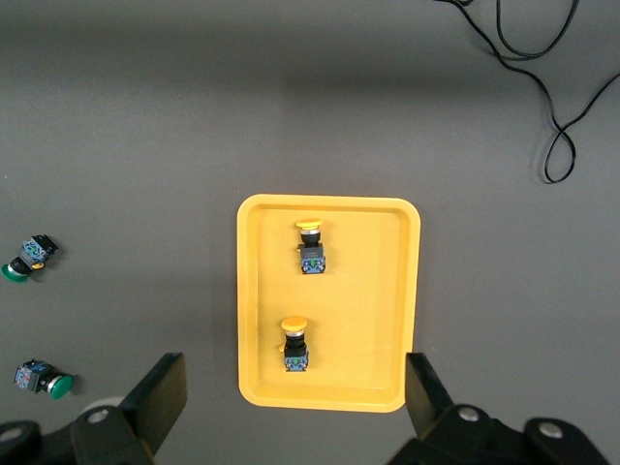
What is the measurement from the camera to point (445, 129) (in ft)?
1.791

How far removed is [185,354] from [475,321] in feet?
1.546

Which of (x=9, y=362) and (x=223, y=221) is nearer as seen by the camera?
(x=223, y=221)

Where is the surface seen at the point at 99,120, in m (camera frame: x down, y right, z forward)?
(-0.175, -0.330, 0.574)

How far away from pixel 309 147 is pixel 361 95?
0.351 ft

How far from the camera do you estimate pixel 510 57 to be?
20.74 inches

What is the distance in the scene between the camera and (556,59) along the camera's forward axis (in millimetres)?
524

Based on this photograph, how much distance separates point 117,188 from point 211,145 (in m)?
0.167

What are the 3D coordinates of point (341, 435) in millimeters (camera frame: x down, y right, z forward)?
(338, 48, 625)

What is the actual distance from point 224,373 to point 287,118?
1.388 ft

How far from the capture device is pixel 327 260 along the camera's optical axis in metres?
0.582

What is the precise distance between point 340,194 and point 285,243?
114 mm

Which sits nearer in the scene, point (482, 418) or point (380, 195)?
point (482, 418)

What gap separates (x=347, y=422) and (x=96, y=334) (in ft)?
1.462

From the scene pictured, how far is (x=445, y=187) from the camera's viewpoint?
55.8 centimetres

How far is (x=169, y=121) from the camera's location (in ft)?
1.864

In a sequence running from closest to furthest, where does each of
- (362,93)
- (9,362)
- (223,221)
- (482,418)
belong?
(482,418), (362,93), (223,221), (9,362)

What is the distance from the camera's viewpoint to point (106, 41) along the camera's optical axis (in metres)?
0.557

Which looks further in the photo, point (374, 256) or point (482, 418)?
point (374, 256)

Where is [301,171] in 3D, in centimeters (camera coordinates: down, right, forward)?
(-9.4, -1.6, 56.7)

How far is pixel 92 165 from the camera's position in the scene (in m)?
0.585

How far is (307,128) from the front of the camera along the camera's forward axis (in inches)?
21.95

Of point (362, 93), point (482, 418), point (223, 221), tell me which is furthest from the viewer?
point (223, 221)
